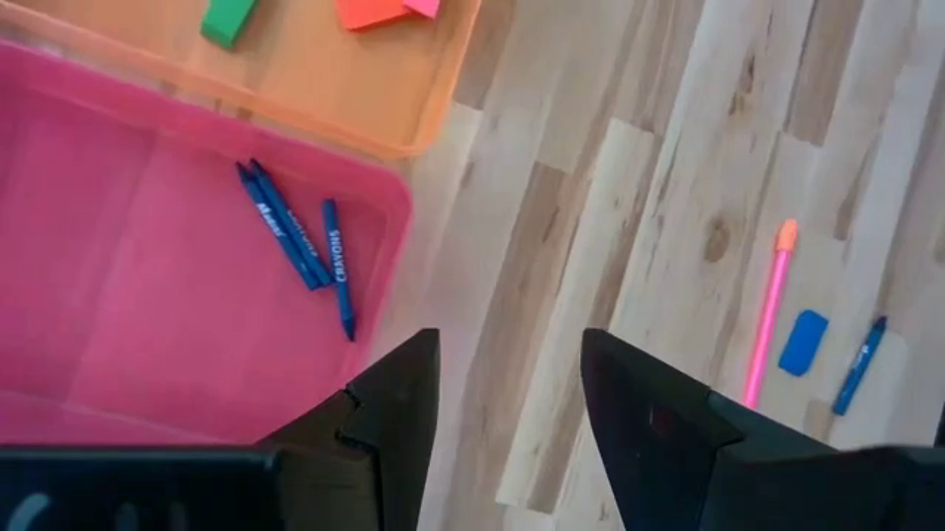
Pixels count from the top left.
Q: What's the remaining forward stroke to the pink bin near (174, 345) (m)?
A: Around 0.15 meters
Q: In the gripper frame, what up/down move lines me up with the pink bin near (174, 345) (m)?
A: Down: 0.08 meters
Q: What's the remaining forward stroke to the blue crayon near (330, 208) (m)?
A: Around 0.19 meters
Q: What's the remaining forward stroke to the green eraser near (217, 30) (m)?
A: Around 0.21 meters
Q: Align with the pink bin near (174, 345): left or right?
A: Left
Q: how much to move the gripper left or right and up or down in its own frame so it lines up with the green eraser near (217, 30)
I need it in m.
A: Left: 0.16 meters, then up: 0.09 meters
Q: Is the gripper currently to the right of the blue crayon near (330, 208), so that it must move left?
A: Yes
